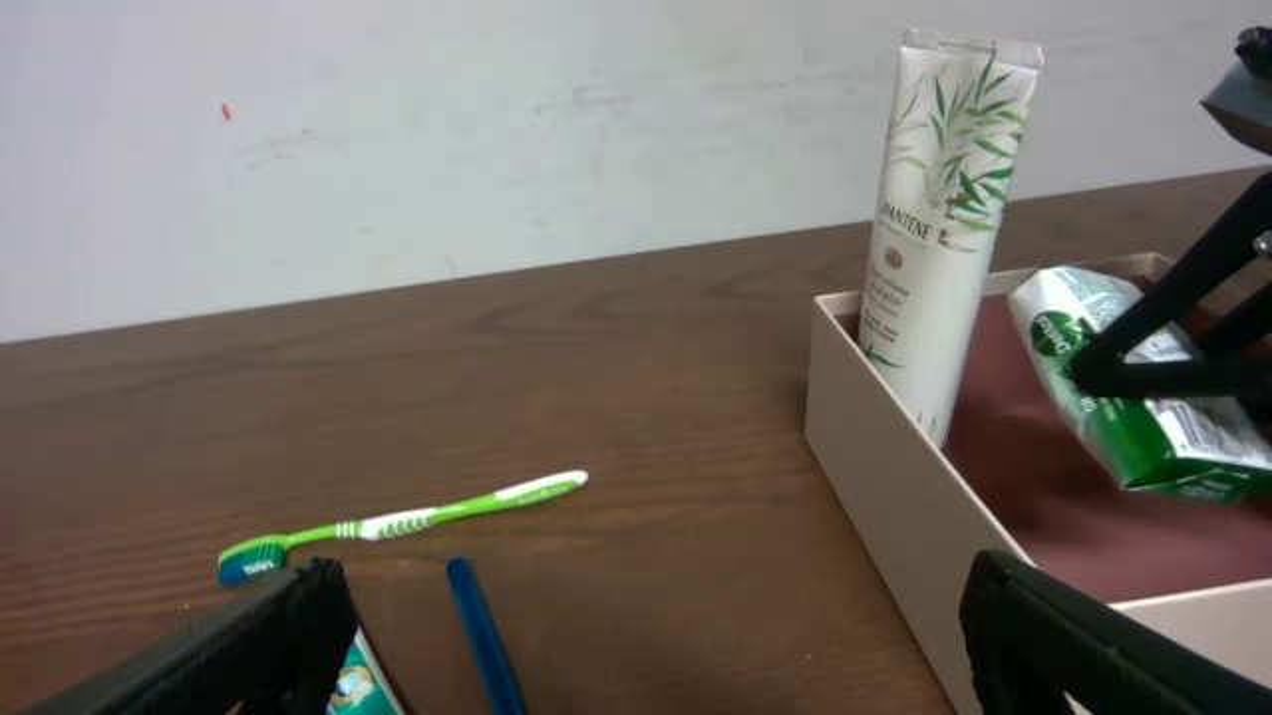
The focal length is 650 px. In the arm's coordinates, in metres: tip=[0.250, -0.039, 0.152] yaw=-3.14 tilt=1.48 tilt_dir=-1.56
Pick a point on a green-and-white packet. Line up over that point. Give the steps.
Green-and-white packet: pixel (1123, 422)
Spot straight below the gripper: below the picture
Offset right in the picture ≈ 0.150 m
Offset up in the picture ≈ 0.098 m
Picture right, in the arm's axes = (cos(yaw), sin(yaw)) = (cos(-3.14), sin(-3.14)) = (-1.000, -0.002)
Picture up, in the arm's axes = (-sin(yaw), cos(yaw)) = (0.002, -1.000)
Move = offset right × picture right + offset up × picture up = 0.150 × (-1.000, -0.002) + 0.098 × (0.002, -1.000) = (-0.150, -0.098) m
Target = tip + move = (0.250, -0.039) + (-0.150, -0.098) = (0.100, -0.137) m
Distance to move = √((-0.150)² + (-0.098)²) = 0.179 m
Lined up before moving (within 0.02 m)? 0.179 ≥ 0.02, so no
